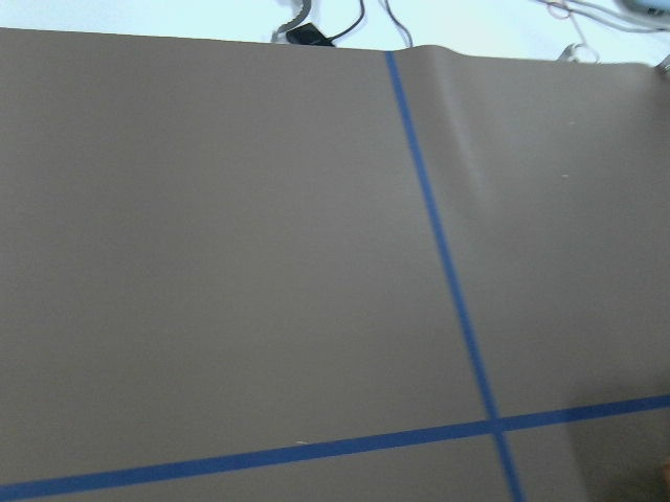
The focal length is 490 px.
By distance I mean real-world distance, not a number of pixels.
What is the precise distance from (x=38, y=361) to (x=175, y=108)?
0.802 ft

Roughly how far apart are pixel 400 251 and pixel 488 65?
277 millimetres

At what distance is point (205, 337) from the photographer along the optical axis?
36.6 centimetres

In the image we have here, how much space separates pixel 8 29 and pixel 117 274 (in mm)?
272

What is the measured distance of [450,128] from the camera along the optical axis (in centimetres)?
50.7

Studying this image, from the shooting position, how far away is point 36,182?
0.392 meters

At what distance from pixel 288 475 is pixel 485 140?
1.226ft

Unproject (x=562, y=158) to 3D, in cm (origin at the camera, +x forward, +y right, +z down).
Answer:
(52.1, 24.4, -10.2)

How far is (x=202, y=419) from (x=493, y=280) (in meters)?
0.271

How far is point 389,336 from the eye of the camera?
39.6 cm

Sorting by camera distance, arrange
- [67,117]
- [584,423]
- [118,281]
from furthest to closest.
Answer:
[67,117] > [584,423] > [118,281]

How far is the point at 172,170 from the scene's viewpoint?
42.1 cm

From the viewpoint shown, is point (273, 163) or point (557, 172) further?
point (557, 172)

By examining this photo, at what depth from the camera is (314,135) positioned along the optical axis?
0.468 meters

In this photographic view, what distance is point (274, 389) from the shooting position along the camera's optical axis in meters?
0.360

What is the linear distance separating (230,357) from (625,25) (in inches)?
33.28

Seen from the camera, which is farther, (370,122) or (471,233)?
(370,122)

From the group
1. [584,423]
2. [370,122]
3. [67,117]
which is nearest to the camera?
[584,423]

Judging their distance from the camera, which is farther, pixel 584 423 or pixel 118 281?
pixel 584 423

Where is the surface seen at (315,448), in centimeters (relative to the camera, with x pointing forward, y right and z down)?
(34.9, -1.4, 14.0)

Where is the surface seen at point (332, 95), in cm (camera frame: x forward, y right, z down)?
(49.3, -0.3, -16.0)

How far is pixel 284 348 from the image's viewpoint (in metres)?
0.375

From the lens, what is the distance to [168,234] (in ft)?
1.296
